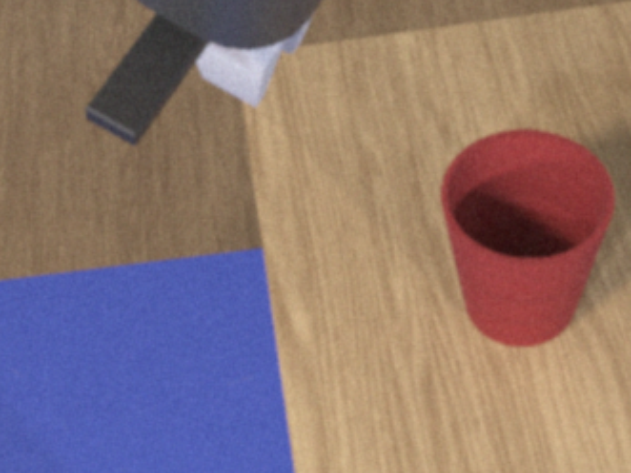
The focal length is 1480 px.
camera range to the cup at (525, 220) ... 0.669 m
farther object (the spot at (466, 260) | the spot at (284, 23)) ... the spot at (466, 260)
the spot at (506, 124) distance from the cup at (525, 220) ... 0.086 m
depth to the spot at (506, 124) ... 0.740 m
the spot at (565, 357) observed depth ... 0.654 m
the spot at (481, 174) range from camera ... 0.643 m
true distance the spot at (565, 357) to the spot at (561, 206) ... 0.067 m
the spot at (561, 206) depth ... 0.654 m
